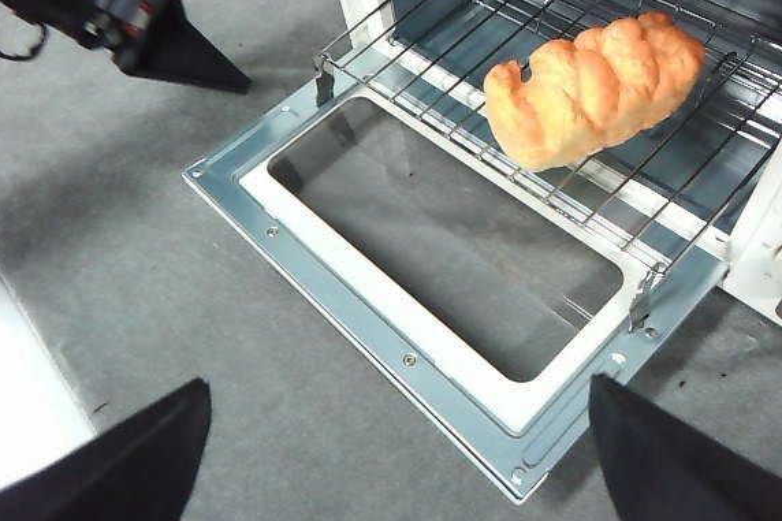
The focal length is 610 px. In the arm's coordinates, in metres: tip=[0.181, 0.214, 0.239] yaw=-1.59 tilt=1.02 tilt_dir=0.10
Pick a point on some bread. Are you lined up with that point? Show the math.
Bread: at (594, 88)
Spot straight below the gripper: below the picture
Offset right in the picture ≈ 0.075 m
Offset up in the picture ≈ 0.185 m
Picture right, in the arm's axes = (cos(yaw), sin(yaw)) = (cos(-1.59), sin(-1.59)) = (-0.019, -1.000)
Picture up, in the arm's axes = (-sin(yaw), cos(yaw)) = (1.000, -0.019)
Move = offset right × picture right + offset up × picture up = 0.075 × (-0.019, -1.000) + 0.185 × (1.000, -0.019) = (0.184, -0.079) m
Goal = tip + move = (0.181, 0.214) + (0.184, -0.079) = (0.365, 0.135) m
Length of the move = √(0.184² + (-0.079)²) = 0.200 m
Lined up (within 0.02 m)? 0.200 ≥ 0.02, so no
